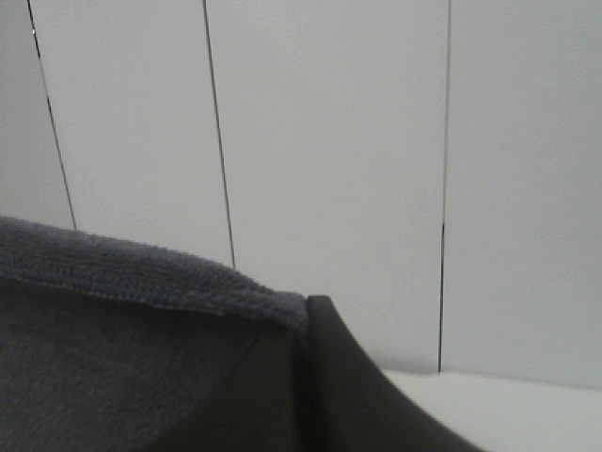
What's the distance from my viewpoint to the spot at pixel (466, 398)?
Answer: 81.1 centimeters
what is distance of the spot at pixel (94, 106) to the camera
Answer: 90.4 centimeters
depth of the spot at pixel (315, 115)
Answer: 77.6 centimeters
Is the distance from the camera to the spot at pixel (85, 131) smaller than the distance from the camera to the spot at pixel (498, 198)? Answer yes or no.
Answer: no
